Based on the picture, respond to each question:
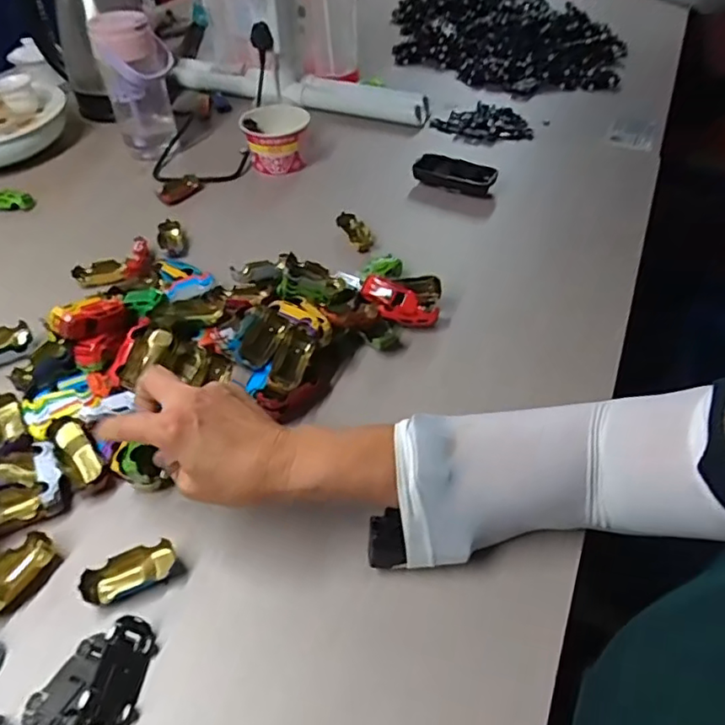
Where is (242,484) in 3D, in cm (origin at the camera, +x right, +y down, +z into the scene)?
(-7.9, 8.0, 38.2)

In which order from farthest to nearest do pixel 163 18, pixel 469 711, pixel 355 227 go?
1. pixel 163 18
2. pixel 355 227
3. pixel 469 711

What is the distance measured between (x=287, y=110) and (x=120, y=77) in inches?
8.84

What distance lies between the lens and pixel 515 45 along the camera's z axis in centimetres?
83.4

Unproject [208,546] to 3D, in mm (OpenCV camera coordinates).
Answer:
(-115, 138, 437)

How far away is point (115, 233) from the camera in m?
0.73

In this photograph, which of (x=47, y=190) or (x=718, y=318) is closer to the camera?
(x=47, y=190)

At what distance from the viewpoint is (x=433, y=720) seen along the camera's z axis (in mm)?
373

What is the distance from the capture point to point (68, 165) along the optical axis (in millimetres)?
849

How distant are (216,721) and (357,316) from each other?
1.158ft

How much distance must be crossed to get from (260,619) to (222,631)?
27 millimetres

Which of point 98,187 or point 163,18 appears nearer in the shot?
point 98,187

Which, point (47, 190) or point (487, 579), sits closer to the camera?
point (487, 579)

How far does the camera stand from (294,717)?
370 mm

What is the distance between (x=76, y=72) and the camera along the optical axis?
3.130 ft

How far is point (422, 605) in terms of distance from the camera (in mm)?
402

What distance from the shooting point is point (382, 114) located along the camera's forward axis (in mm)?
862

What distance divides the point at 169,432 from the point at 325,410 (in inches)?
7.31

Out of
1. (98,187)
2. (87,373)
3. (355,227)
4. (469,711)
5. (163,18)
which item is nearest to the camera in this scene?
(469,711)

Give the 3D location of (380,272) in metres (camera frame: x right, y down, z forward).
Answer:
(0.019, -0.096, 0.622)

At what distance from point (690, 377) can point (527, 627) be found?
3.422 feet

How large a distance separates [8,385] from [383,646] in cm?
39.7

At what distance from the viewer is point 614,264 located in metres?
0.67
